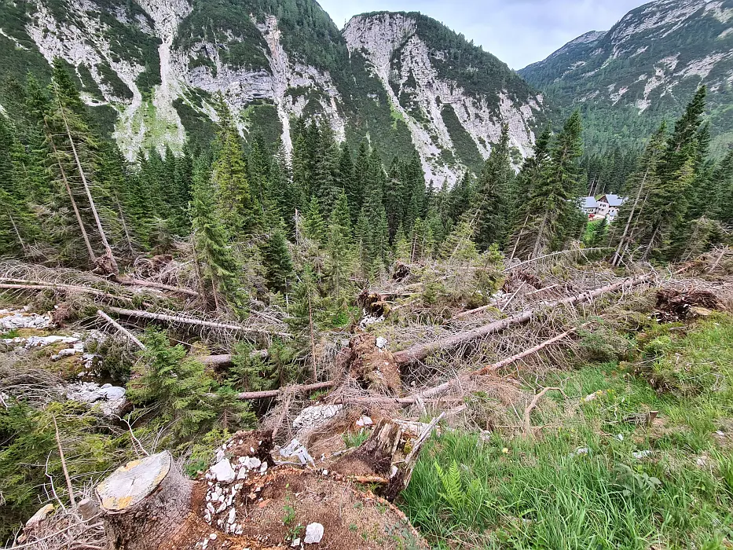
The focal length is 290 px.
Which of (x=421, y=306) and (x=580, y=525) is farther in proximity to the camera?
(x=421, y=306)

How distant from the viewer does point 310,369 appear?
27.7 ft

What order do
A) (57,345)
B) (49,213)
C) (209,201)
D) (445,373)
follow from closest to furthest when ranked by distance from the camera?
(445,373) < (57,345) < (209,201) < (49,213)

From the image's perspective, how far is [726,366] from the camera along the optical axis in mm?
3996

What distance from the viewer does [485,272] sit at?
10.5 metres

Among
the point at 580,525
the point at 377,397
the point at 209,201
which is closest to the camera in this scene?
the point at 580,525

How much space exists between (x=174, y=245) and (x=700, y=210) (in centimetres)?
4990

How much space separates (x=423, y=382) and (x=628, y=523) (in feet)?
16.8

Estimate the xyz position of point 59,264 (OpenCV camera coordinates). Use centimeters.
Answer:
(-1630, -56, 1527)

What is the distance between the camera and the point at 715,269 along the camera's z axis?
1058cm

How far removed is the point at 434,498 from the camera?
9.33 feet

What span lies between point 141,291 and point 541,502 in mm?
13177

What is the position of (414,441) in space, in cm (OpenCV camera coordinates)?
(55, 193, 333)

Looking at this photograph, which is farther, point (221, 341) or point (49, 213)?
point (49, 213)

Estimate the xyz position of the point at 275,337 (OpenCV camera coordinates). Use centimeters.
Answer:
(-302, 207, 953)

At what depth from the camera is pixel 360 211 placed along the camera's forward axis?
128ft

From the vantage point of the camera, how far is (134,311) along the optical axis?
32.7ft

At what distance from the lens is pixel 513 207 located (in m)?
29.9

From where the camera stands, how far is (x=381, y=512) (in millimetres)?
2480

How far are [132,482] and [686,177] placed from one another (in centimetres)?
3664

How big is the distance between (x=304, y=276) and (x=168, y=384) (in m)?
3.64

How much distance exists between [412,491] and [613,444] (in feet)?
6.93

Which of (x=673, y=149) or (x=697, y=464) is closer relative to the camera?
(x=697, y=464)
